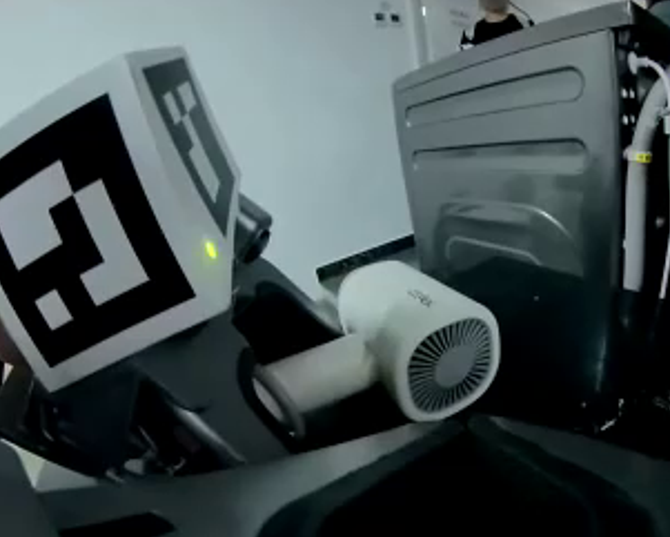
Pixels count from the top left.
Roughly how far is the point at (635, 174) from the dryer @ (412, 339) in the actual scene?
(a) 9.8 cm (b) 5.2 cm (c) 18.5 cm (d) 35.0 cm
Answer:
d
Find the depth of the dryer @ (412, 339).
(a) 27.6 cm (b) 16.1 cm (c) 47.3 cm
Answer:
b
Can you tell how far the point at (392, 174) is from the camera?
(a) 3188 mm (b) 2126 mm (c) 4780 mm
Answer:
b
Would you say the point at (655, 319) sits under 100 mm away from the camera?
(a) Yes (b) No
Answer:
b
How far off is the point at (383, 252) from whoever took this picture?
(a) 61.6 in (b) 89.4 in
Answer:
b
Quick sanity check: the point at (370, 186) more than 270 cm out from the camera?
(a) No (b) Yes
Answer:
a
